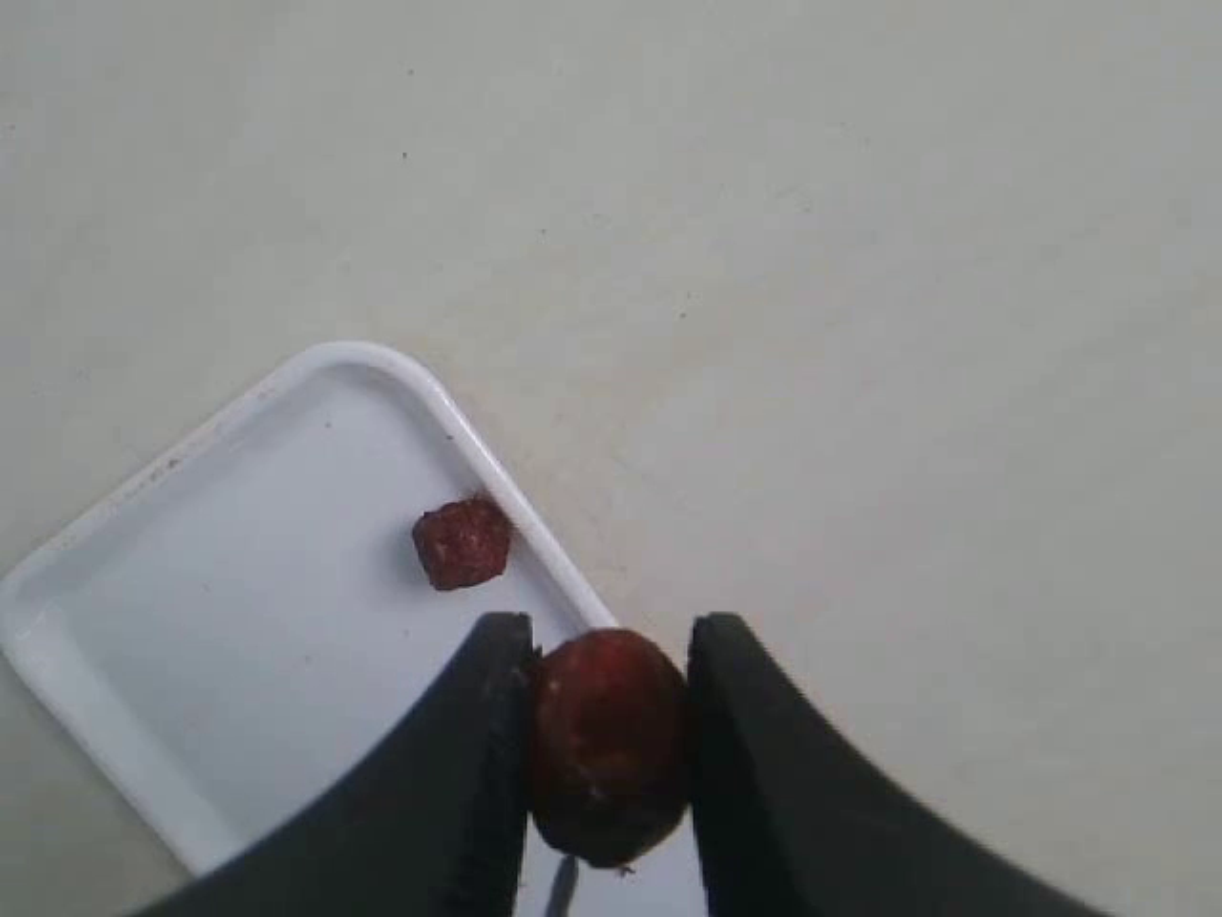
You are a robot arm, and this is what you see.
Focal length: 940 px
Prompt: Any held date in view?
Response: Yes.

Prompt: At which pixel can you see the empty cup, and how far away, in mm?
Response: I can't answer that: there isn't an empty cup in the photo.

